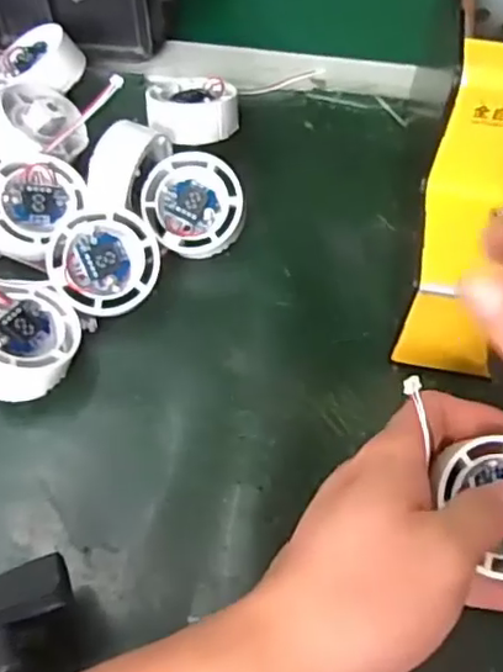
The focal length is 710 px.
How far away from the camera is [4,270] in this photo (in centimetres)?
38.9

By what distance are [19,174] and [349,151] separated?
19.5cm

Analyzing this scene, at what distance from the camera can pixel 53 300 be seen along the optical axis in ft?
1.182

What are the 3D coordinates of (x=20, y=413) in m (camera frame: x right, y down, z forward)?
(-0.111, 0.036, 0.351)

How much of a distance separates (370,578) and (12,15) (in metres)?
0.407

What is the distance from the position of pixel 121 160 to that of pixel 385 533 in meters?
0.230

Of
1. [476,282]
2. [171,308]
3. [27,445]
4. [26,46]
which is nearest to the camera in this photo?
[476,282]

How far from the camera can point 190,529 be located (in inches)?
12.67

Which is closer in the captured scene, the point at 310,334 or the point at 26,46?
the point at 310,334

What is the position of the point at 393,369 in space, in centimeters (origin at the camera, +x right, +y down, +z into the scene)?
(7.2, 1.6, 36.1)

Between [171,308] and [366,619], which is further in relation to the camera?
[171,308]

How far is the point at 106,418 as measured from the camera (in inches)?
13.79

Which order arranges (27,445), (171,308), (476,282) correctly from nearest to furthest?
(476,282)
(27,445)
(171,308)

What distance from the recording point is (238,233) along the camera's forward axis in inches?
15.42

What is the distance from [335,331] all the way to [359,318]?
15mm

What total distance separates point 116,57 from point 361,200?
19.2 cm

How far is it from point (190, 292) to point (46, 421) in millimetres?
97

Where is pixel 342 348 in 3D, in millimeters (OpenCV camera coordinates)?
(47, 5, 365)

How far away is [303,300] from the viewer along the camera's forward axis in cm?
37.7

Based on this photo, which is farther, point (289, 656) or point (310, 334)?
point (310, 334)

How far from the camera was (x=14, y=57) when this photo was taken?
1.435 feet

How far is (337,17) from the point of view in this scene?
1.192m

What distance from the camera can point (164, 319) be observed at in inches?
14.89
